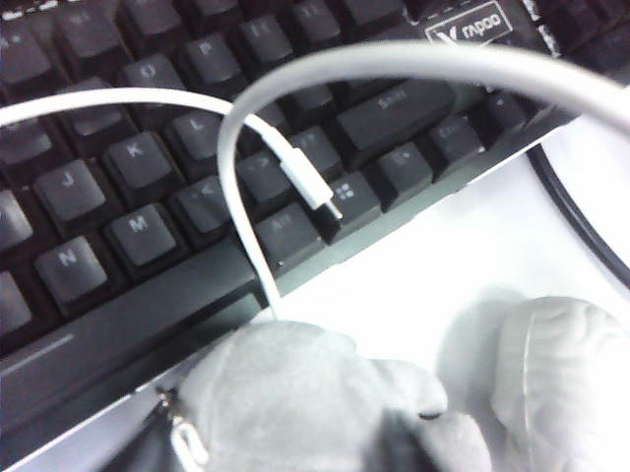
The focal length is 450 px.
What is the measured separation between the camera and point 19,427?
0.110 metres

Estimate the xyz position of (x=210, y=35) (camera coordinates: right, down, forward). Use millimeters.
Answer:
(-34, -61, 136)

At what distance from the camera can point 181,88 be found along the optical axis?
0.131m

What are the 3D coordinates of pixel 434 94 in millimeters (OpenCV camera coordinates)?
(40, -51, 160)

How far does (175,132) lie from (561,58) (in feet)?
0.544

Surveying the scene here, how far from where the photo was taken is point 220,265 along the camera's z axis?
0.421 ft

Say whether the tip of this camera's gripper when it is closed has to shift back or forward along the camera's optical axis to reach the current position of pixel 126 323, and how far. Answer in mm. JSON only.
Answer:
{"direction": "forward", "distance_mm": 24}

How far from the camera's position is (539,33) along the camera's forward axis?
0.642ft

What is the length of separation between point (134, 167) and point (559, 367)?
0.145 m

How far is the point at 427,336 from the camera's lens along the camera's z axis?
0.180 metres

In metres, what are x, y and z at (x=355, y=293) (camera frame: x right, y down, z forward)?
(0.013, 0.022, 0.174)

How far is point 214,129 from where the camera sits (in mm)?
133

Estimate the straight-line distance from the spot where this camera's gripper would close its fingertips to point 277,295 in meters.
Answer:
0.049

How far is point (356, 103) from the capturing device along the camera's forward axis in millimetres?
153

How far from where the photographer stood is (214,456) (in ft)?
0.274

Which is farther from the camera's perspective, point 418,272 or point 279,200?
point 418,272

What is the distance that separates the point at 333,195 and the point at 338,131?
0.86 inches

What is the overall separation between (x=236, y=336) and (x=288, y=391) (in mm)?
18

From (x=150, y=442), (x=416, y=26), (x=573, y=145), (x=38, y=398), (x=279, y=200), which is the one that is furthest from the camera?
(x=573, y=145)

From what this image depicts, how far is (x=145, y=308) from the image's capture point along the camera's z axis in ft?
0.395

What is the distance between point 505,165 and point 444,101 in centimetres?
6.5

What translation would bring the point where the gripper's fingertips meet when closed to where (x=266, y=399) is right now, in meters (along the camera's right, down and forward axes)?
(-0.002, -0.006, -0.007)

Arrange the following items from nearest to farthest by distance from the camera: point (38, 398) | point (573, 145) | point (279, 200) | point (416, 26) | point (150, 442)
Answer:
point (150, 442) < point (38, 398) < point (279, 200) < point (416, 26) < point (573, 145)

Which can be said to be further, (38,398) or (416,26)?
(416,26)

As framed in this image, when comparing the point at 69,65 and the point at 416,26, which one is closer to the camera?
the point at 69,65

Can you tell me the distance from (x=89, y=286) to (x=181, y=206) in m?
0.032

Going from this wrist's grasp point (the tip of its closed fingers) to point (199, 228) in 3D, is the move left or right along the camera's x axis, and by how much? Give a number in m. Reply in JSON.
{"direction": "left", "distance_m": 0.026}
